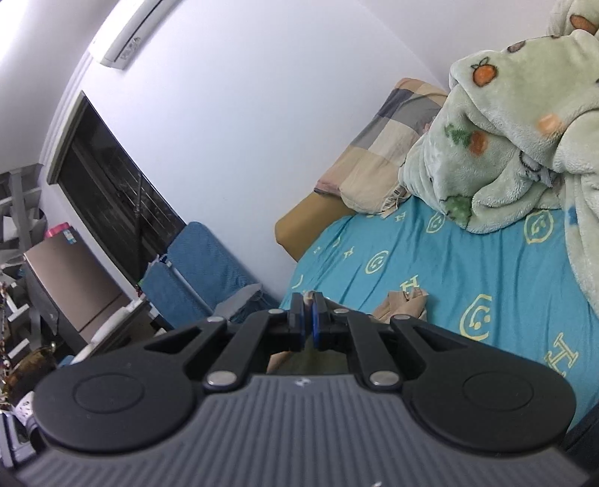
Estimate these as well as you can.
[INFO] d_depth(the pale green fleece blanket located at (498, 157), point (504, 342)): 126 mm
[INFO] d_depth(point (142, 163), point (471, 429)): 1431 mm
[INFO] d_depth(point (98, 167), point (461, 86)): 1300 mm
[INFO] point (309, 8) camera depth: 1038 mm
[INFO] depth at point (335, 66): 1131 mm
